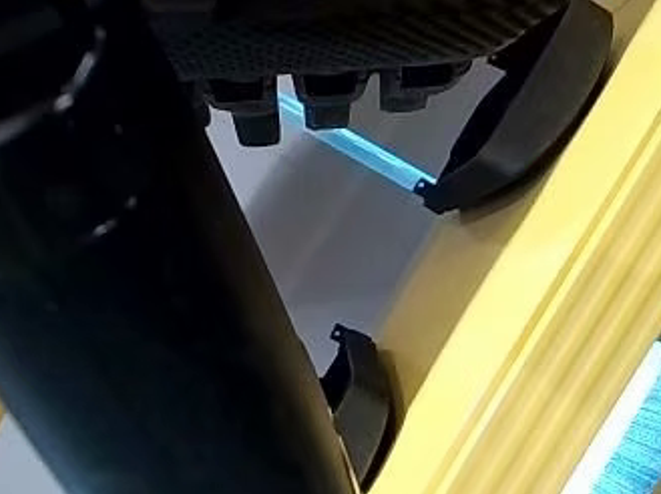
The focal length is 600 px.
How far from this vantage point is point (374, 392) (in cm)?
40.1

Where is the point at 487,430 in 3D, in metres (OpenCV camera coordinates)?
(0.074, 0.088, 0.292)

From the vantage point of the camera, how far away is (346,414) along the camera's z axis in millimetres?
397

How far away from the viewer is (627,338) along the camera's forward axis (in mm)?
299

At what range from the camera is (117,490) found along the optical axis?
0.06 metres

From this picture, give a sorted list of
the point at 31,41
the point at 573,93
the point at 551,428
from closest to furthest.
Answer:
the point at 31,41, the point at 551,428, the point at 573,93

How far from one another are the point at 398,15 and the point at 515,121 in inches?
14.85

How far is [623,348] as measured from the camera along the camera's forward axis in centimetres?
29.9

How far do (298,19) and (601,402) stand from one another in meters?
0.28

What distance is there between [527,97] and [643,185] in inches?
5.22

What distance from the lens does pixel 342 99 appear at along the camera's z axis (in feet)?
0.33

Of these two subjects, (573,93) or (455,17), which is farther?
(573,93)

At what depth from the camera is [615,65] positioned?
0.42m

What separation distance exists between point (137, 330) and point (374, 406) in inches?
14.06

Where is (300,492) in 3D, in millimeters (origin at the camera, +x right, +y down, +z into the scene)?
(-4, 30, 72)

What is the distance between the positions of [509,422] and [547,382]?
0.085 feet

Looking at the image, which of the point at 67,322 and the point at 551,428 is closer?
the point at 67,322

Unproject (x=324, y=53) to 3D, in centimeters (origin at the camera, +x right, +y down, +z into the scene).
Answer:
(-0.1, -2.2, 7.0)

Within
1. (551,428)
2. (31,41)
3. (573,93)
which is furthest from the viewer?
(573,93)

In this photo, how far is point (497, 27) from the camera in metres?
0.07

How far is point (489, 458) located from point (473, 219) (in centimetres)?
32.3

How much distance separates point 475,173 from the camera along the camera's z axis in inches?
18.29
